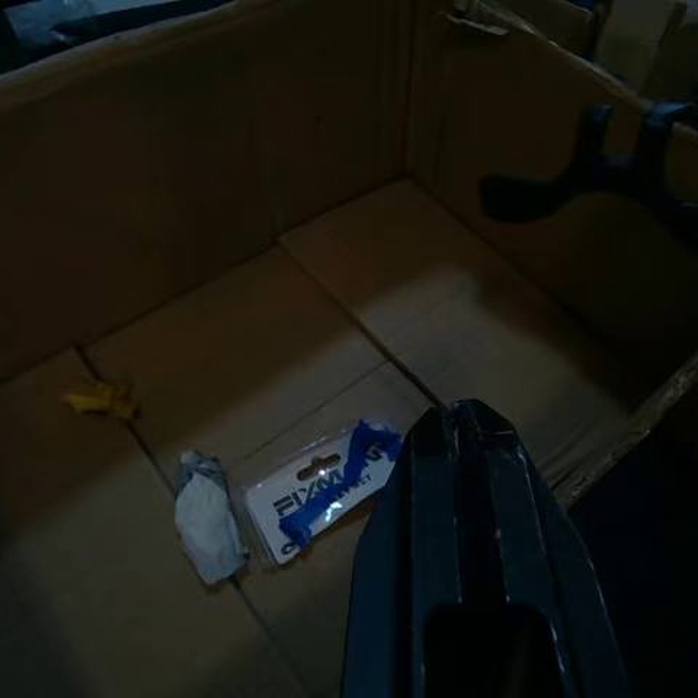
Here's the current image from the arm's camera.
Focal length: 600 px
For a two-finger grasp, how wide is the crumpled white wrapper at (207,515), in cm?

3.0 cm.

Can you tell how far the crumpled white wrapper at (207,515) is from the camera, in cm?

32.6 cm.

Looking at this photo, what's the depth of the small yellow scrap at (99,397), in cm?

35.1 cm.

